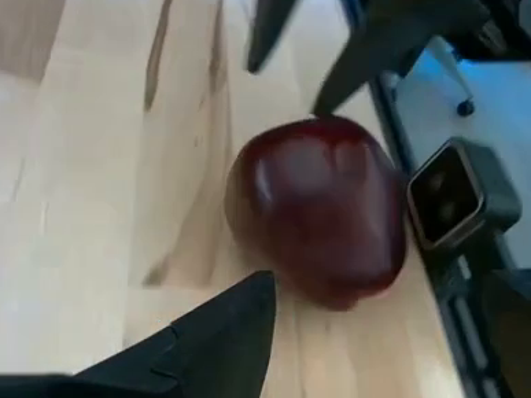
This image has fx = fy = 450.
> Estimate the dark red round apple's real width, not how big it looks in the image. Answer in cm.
6.5
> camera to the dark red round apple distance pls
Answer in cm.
15.5
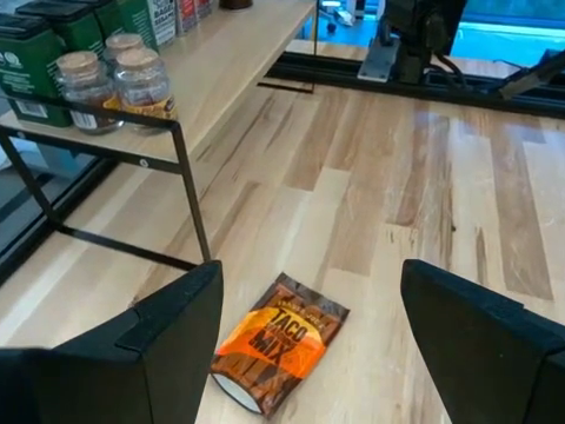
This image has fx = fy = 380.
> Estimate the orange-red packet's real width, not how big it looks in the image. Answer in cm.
7.5
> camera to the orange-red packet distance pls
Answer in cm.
31.9
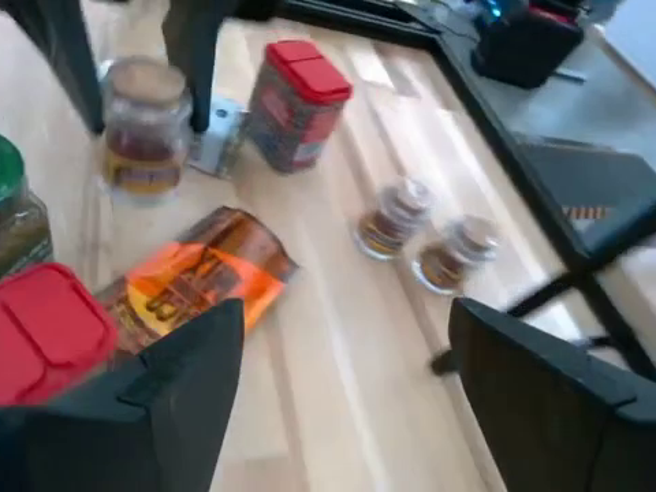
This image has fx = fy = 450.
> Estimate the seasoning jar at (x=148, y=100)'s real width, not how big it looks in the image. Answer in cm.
3.2
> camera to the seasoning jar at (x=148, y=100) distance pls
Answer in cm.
17.5
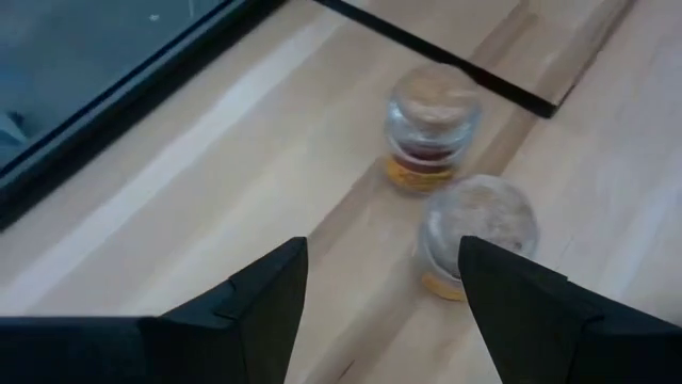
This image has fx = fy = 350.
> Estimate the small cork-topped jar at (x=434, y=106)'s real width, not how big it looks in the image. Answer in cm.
3.8
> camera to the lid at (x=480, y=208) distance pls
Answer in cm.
11.7
